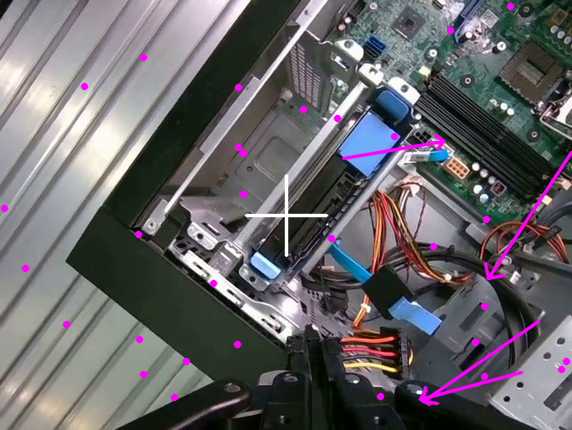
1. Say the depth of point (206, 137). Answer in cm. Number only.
17.7
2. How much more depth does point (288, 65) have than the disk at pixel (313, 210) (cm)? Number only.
6.6
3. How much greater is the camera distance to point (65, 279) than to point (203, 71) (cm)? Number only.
20.3
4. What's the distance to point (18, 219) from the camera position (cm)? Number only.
36.9
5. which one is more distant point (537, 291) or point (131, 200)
point (537, 291)
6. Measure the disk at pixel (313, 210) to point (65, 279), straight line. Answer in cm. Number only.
31.6
